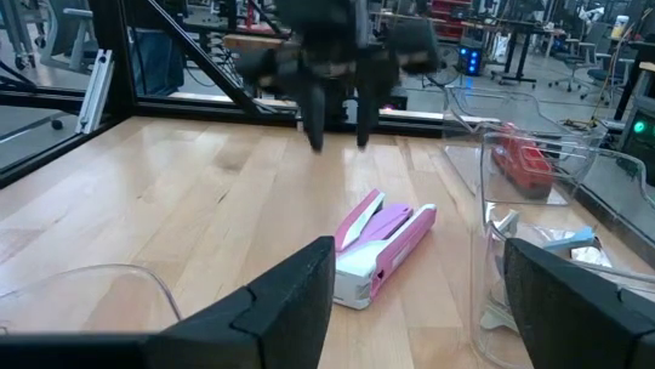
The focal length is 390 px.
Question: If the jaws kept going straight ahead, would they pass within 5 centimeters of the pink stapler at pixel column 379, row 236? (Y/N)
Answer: N.

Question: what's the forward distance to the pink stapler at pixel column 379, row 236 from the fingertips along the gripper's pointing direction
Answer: 9.0 inches.

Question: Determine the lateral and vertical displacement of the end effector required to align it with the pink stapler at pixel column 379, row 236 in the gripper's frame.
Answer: Left 0.7 inches, down 4.5 inches.

